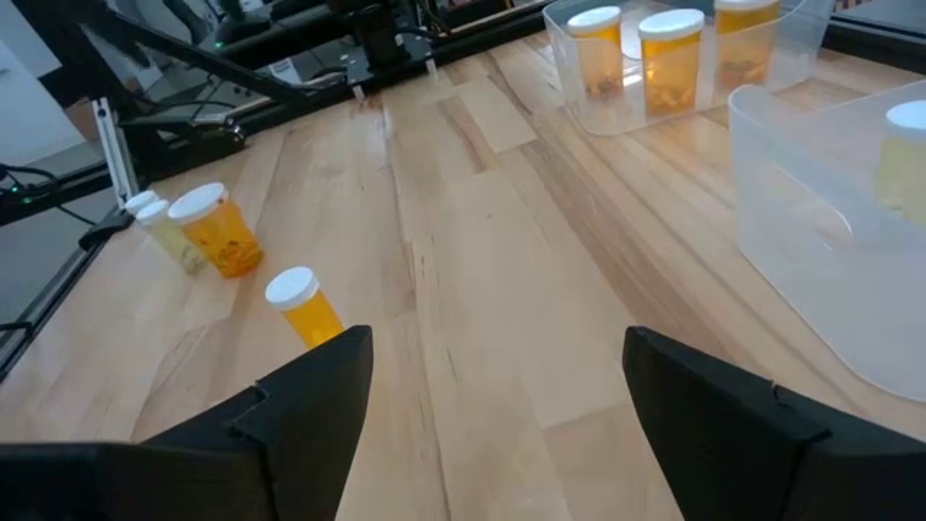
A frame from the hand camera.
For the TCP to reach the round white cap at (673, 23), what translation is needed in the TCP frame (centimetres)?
14.1 to the right; 9.8 up; 27.8 forward
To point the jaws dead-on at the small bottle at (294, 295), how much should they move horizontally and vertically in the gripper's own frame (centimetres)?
9.4 to the left; 4.2 down
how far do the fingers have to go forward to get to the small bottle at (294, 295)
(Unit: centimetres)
11.9
